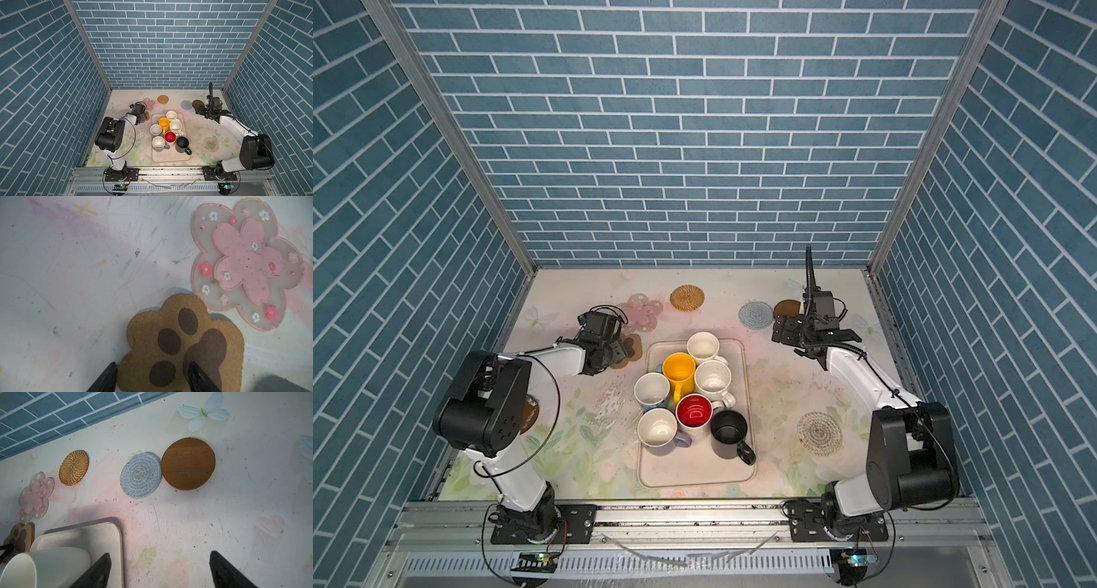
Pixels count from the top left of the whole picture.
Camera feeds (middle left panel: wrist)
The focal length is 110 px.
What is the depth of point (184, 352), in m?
0.108
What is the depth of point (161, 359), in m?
0.103
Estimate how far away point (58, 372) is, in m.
0.089
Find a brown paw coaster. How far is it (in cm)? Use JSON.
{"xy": [169, 340], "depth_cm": 10.7}
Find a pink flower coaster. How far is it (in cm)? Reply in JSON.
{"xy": [245, 263], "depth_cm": 13.2}
